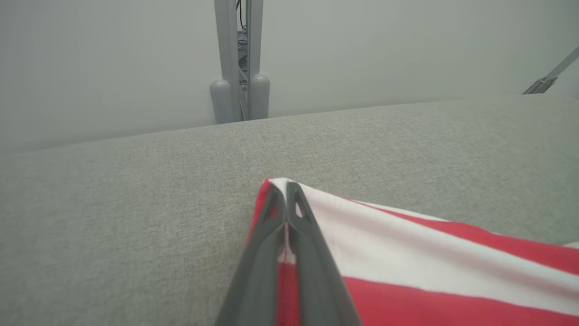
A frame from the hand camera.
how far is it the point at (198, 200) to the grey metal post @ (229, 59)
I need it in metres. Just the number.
0.315
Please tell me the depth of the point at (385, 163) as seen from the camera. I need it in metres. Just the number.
0.180
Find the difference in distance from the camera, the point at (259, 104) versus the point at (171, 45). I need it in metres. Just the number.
0.144
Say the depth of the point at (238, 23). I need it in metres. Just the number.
0.349
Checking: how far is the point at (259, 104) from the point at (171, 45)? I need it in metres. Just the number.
0.193
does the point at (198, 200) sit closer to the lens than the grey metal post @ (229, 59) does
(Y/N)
Y
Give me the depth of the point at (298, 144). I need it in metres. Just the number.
0.185
